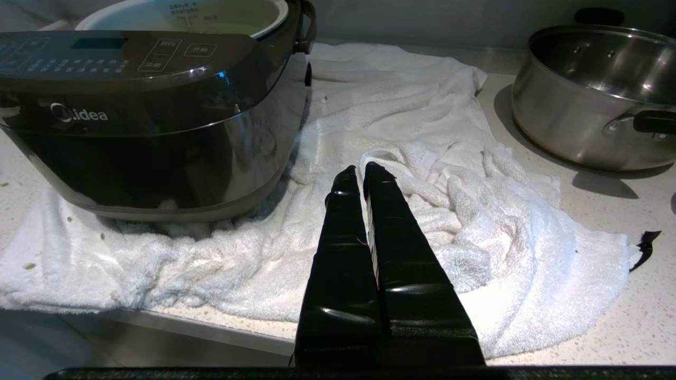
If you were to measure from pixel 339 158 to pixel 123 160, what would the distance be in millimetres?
255

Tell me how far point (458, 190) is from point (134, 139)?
12.84 inches

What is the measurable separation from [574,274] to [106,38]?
0.477 m

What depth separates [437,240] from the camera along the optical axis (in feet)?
1.124

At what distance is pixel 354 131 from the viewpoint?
1.638 ft

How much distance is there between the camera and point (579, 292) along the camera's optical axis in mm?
324

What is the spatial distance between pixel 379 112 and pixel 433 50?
0.251m

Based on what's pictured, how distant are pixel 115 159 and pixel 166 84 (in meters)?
0.085

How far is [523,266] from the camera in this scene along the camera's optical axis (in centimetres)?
31.8

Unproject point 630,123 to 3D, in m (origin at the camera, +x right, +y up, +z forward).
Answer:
(0.351, 0.082, 0.396)

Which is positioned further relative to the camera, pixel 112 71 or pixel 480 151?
pixel 480 151

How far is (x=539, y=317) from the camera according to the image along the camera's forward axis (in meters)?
0.300

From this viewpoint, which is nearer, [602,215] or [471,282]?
[471,282]

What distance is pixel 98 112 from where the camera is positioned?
0.808ft

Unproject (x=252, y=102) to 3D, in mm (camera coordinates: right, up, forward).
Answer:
(-68, 74, 281)

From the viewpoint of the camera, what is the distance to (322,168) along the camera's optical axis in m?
0.439

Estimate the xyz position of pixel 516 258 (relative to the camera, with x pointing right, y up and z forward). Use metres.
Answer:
(0.176, -0.064, 0.326)

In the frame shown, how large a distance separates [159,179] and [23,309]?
0.216 m

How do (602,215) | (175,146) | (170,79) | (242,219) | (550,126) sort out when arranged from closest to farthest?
(170,79)
(175,146)
(242,219)
(602,215)
(550,126)

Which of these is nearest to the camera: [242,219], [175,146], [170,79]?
[170,79]

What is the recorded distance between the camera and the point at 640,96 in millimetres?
504

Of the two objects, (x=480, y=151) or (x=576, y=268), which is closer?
(x=576, y=268)

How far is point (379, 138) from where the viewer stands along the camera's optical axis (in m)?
0.487
